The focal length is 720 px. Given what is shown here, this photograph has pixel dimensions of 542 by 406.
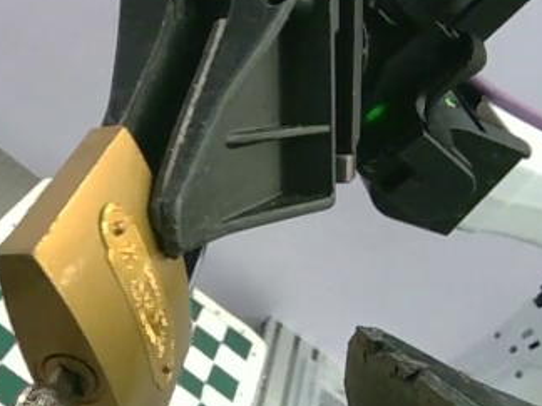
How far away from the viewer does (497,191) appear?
37.9 centimetres

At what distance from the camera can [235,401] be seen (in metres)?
0.782

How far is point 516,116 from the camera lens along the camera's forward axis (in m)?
0.402

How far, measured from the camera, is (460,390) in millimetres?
106

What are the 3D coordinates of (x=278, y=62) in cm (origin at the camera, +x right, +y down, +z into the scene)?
(0.1, -4.2, 22.4)

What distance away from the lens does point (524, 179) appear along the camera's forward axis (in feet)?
1.247

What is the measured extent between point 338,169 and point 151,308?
0.099 metres

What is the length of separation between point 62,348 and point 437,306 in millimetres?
804

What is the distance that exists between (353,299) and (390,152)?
0.595m

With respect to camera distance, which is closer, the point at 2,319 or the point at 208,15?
the point at 208,15

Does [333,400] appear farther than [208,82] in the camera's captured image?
Yes

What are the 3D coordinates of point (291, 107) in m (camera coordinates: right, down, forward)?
(0.005, -0.029, 0.227)

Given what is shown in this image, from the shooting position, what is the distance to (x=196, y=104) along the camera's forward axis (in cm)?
18.3

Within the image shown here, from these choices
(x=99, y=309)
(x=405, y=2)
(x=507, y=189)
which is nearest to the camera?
(x=99, y=309)

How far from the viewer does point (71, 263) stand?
0.429 ft

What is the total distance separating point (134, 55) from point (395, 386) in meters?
0.125

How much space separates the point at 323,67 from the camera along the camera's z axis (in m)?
0.224

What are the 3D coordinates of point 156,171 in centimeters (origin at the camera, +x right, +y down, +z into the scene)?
(-3.1, -0.8, 19.3)

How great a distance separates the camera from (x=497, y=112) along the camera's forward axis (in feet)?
1.274

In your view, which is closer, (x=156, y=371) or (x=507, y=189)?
(x=156, y=371)

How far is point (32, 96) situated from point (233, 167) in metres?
0.714

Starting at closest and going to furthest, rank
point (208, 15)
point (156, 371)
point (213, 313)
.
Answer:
point (156, 371), point (208, 15), point (213, 313)
